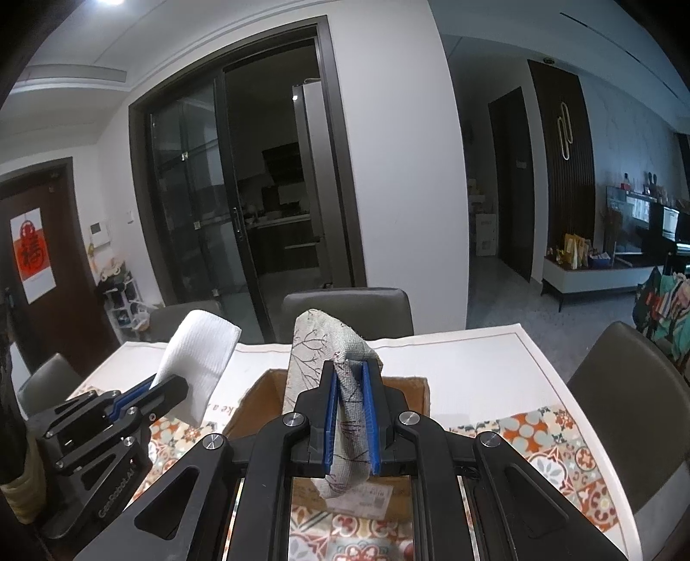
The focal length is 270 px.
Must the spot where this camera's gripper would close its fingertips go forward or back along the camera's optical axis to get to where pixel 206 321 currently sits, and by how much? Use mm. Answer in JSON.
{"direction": "forward", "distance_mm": 36}

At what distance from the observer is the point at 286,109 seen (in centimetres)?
279.4

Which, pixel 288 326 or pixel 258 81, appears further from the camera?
pixel 258 81

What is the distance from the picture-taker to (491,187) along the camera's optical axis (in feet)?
9.61

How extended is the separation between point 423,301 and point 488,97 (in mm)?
2949

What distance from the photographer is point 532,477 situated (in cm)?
4.5

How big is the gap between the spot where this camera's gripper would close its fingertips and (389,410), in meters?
0.05

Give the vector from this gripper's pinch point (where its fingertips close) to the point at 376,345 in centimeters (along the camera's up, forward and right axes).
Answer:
(-8.2, 51.7, 6.6)

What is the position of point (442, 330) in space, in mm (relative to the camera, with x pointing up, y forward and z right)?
(-204, 1570, 580)

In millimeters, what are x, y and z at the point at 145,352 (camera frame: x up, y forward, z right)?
(-198, 738, -736)

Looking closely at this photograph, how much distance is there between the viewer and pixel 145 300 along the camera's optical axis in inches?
67.84

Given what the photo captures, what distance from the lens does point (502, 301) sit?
213.7 cm

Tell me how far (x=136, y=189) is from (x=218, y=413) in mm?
1835

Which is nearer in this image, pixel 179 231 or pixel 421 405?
pixel 421 405

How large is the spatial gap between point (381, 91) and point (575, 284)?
2.07 metres

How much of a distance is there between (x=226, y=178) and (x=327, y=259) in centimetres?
83.7

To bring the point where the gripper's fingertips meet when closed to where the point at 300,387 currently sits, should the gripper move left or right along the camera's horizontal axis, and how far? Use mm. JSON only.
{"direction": "left", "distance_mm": 27}

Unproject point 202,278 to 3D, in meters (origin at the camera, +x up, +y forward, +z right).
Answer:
(0.139, 1.723, -1.068)

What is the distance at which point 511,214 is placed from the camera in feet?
8.70

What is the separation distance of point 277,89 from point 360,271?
2733mm

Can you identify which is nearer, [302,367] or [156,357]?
[302,367]

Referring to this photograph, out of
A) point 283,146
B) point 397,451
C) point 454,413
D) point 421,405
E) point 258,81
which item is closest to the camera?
point 397,451

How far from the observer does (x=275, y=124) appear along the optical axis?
2896 millimetres

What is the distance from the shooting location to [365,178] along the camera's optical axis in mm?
1248

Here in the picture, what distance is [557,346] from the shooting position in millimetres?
1434

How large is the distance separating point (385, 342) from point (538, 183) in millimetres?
2401

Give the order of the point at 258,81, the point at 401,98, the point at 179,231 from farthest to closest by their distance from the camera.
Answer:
the point at 258,81 > the point at 179,231 > the point at 401,98
